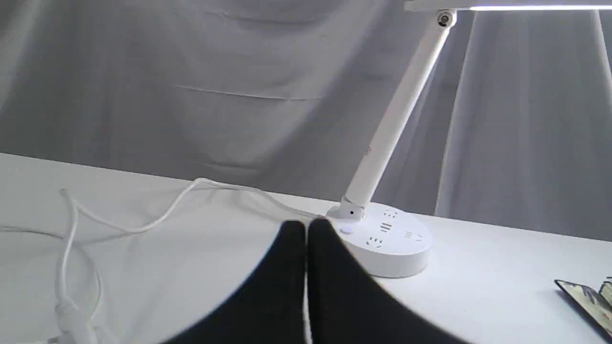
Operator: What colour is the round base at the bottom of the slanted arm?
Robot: White
Operator: How far off is the spot at (585, 301) from whoever took this picture? Give it in feet. Number only.
Robot: 1.7
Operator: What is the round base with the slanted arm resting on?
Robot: The white table
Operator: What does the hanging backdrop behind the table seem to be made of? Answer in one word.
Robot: Fabric
